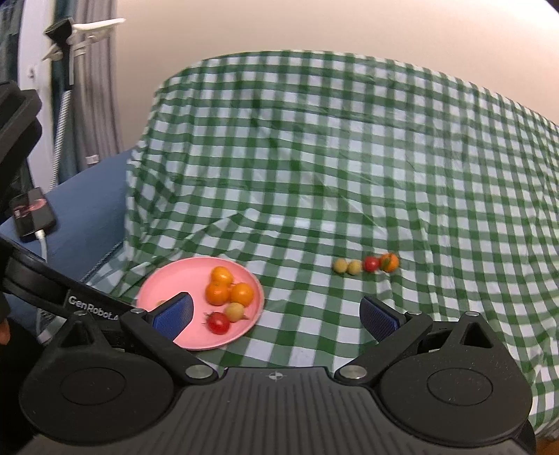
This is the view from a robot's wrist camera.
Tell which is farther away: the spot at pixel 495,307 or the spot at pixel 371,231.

the spot at pixel 371,231

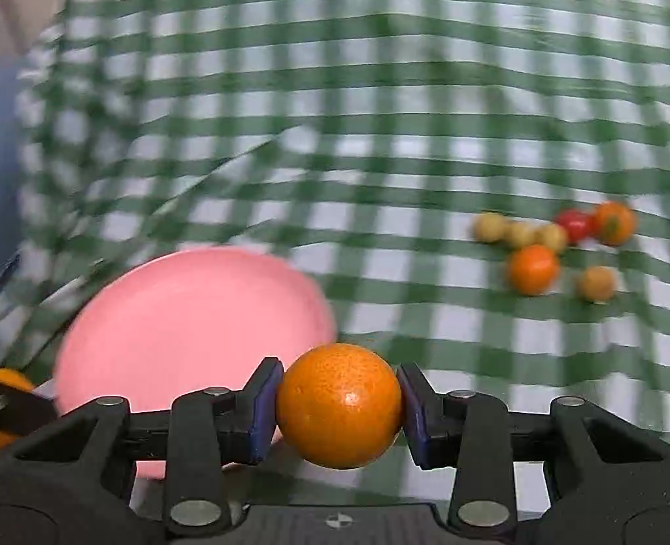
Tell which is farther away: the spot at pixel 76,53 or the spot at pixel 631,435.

the spot at pixel 76,53

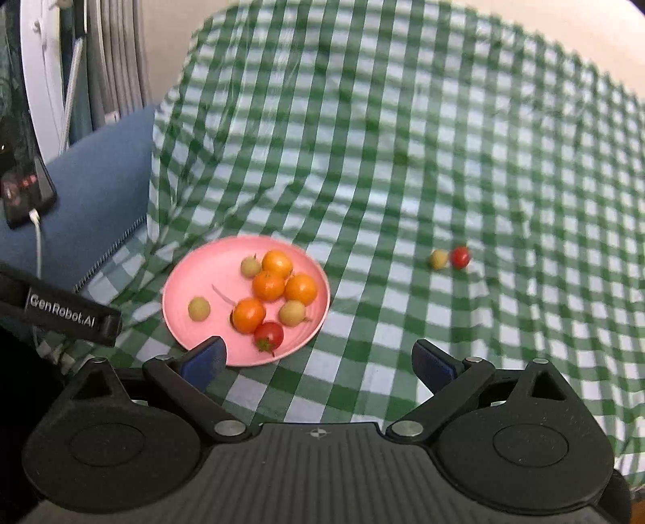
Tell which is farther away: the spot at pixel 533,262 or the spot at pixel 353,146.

the spot at pixel 353,146

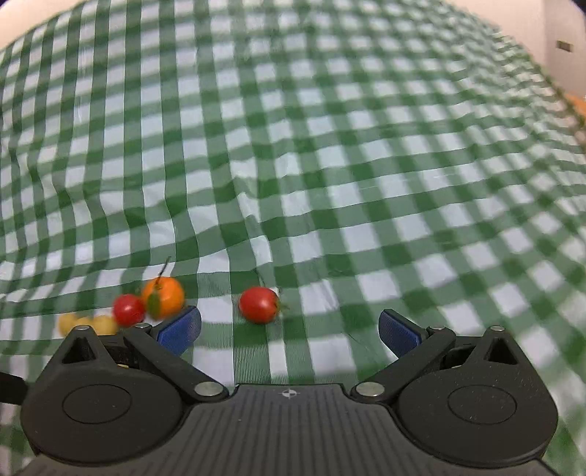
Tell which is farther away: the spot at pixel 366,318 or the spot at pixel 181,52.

the spot at pixel 181,52

